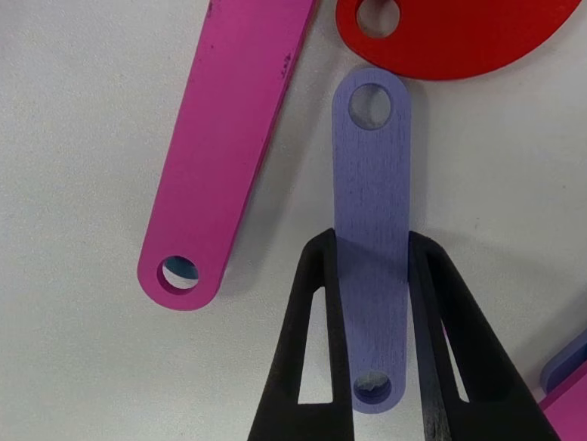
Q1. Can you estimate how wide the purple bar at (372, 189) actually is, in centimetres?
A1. The purple bar at (372, 189): about 1.7 cm.

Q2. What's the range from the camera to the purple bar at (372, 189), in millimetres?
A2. Maybe 112 mm.

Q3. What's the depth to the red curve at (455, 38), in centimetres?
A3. 10.5 cm or so.

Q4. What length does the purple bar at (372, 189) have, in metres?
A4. Roughly 0.085 m.

